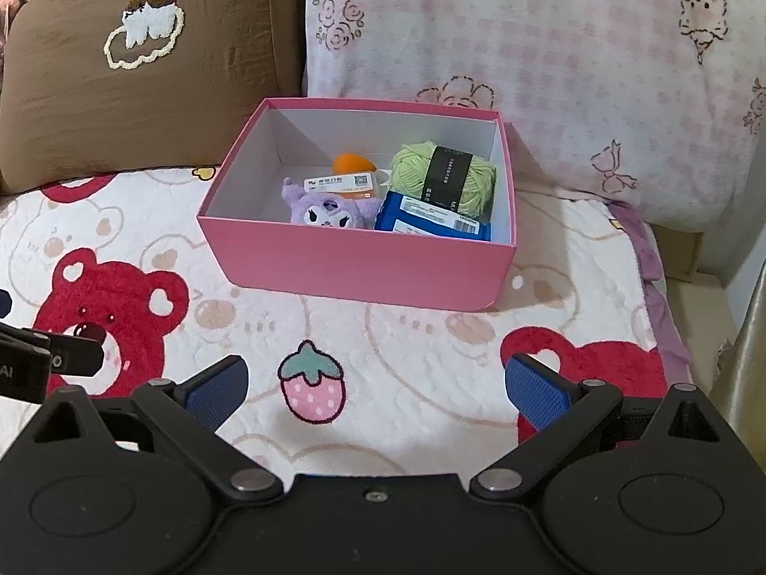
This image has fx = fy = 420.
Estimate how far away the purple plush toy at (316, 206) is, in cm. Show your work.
Actual size: about 9.8 cm
Edge pixels: (284, 199), (374, 219)
Size in the image = sqrt((374 - 284)^2 + (219 - 199)^2) = 92 px
Depth = focal length * actual size / size in the image = 420 * 9.8 / 92 = 44.7 cm
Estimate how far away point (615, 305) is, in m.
0.396
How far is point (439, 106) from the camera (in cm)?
45.0
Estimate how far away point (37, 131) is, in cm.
49.7
